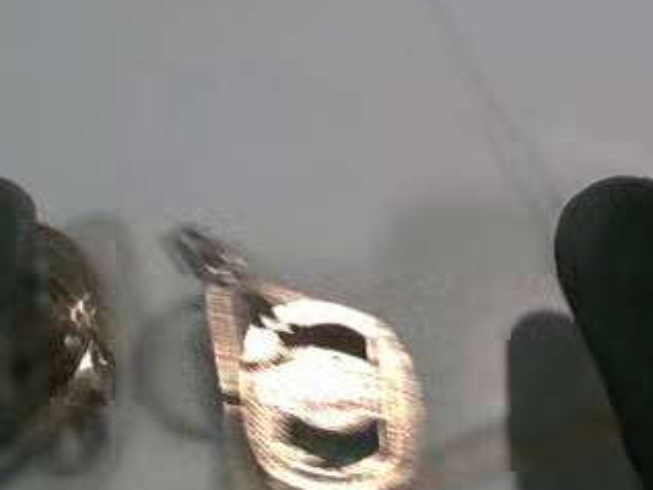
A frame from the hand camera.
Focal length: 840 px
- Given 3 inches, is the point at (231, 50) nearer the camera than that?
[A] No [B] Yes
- [A] No
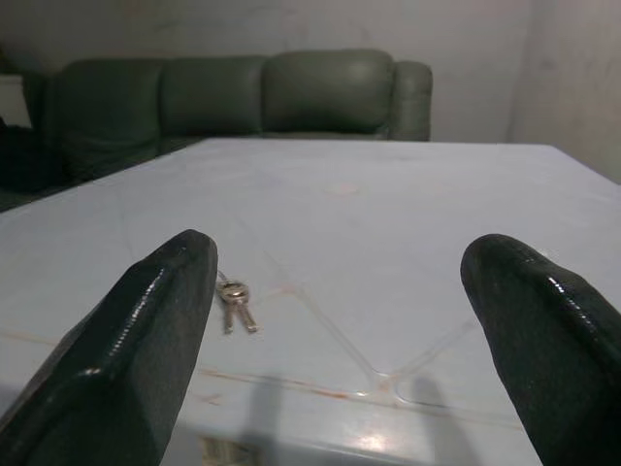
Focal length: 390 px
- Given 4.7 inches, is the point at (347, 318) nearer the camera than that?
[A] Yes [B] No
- [B] No
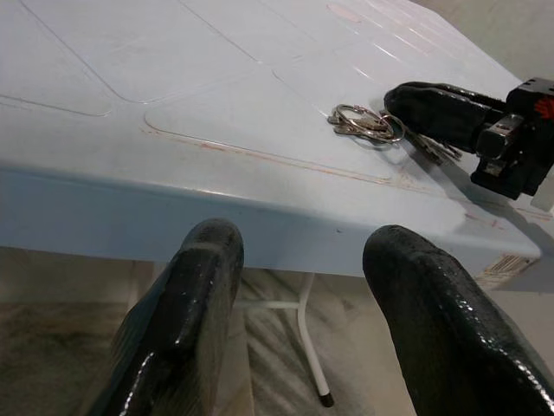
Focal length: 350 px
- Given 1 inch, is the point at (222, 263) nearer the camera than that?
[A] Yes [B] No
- [B] No
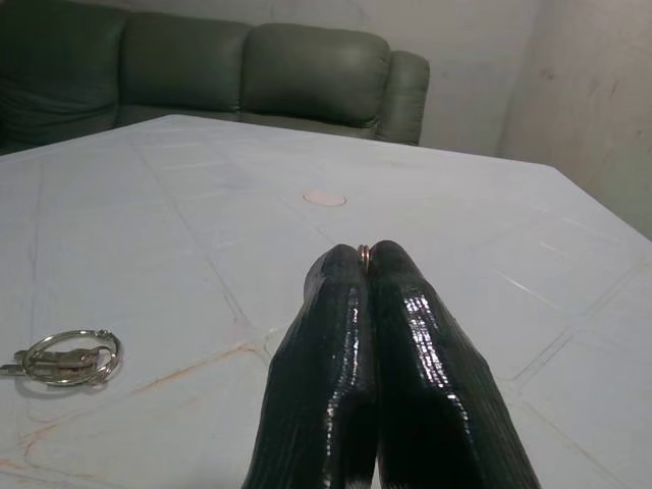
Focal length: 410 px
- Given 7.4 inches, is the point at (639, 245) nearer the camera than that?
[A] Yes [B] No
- [B] No
